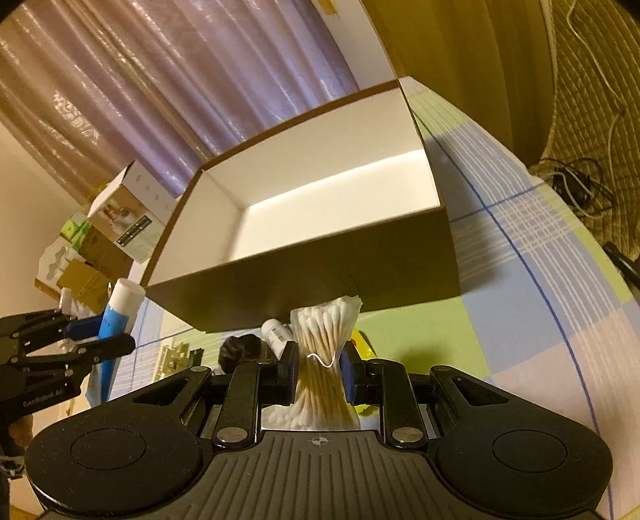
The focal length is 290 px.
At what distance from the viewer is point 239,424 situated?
6.0 centimetres

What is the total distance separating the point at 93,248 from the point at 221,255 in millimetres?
1018

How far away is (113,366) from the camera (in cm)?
20.1

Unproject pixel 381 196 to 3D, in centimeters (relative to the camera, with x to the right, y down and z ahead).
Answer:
(8.1, -10.5, 37.5)

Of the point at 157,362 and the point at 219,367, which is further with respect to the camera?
the point at 157,362

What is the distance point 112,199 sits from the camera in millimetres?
498

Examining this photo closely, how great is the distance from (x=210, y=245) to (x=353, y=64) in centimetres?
108.2

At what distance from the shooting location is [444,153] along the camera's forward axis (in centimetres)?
36.9

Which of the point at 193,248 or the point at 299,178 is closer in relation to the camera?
the point at 193,248

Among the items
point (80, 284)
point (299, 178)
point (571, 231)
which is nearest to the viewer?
point (571, 231)

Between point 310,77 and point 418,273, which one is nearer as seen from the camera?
point 418,273

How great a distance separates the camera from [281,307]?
303mm

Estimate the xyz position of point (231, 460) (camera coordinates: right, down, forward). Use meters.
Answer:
(-0.017, 0.036, 0.049)

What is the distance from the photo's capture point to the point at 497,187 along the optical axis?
0.980 feet

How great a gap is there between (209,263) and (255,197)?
0.145 m

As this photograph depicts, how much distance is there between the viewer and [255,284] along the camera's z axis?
10.55 inches

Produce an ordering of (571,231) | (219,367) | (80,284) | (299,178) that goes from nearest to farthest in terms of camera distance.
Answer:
1. (571,231)
2. (219,367)
3. (299,178)
4. (80,284)

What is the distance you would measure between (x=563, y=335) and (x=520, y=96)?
77.2cm

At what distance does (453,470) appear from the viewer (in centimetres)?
4.4

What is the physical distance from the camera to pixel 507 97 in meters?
0.590

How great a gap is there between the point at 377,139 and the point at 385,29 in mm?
359

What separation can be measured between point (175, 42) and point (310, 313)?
1.549 metres

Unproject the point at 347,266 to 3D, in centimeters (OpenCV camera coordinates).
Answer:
(2.2, -0.8, 23.4)
